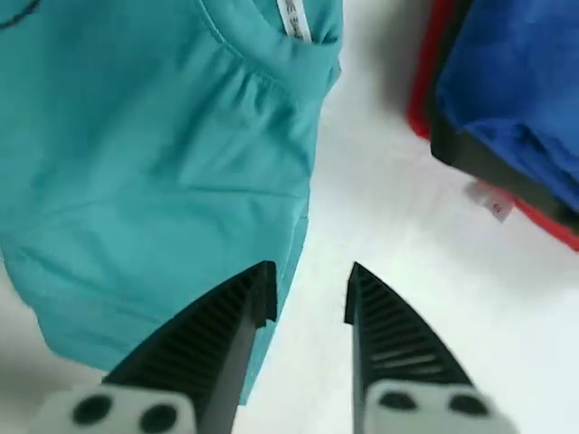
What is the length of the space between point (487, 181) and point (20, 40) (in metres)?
0.21

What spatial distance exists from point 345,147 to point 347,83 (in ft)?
0.10

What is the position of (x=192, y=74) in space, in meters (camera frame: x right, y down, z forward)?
(-0.049, -0.067, 0.191)

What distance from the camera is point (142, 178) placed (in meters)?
0.20

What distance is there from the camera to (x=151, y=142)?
0.19 metres

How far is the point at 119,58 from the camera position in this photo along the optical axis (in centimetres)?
18.7

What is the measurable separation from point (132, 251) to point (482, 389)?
20.8 centimetres

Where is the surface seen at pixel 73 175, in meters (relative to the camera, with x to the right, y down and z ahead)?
(-0.104, -0.019, 0.190)

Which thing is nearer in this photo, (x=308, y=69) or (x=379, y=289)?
(x=379, y=289)

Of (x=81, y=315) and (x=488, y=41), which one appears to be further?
(x=81, y=315)

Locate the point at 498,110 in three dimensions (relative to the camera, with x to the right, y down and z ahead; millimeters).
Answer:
(64, -34, 129)

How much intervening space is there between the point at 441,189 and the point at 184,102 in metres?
0.14

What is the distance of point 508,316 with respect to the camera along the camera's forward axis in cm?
23.1

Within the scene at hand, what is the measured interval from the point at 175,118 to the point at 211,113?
0.67 inches

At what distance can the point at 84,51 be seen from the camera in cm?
18.5

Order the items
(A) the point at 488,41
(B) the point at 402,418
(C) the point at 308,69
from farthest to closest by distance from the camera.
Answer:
(C) the point at 308,69 > (A) the point at 488,41 > (B) the point at 402,418

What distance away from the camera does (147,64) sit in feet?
0.62

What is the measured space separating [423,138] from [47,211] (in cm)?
18.5

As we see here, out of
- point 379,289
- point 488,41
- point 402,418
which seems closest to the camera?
point 402,418

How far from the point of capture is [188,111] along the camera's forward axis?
0.19 meters

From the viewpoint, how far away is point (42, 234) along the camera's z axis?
0.19 m

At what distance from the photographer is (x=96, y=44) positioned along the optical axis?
7.27 inches

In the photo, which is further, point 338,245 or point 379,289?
point 338,245
